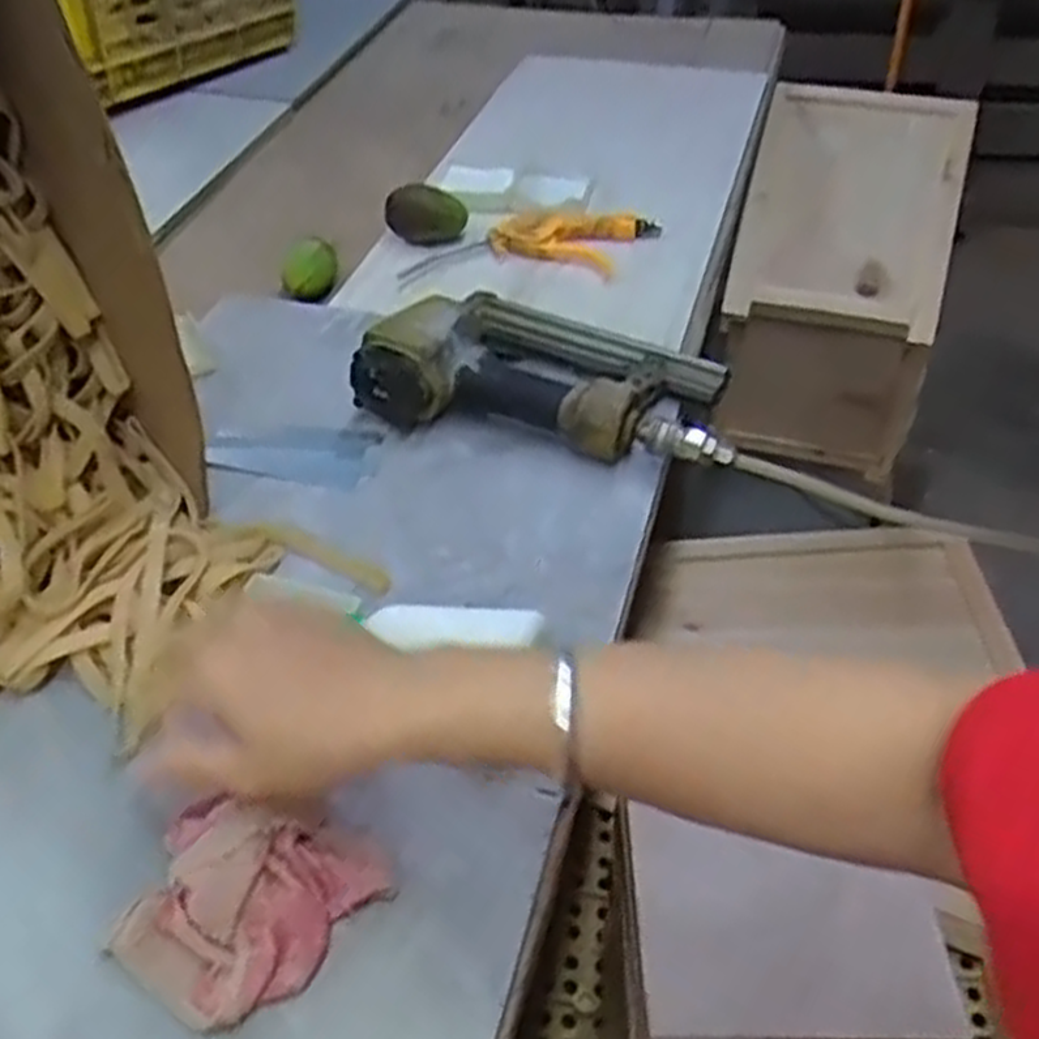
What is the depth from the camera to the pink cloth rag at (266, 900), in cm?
48.0
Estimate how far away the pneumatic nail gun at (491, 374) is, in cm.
76.4
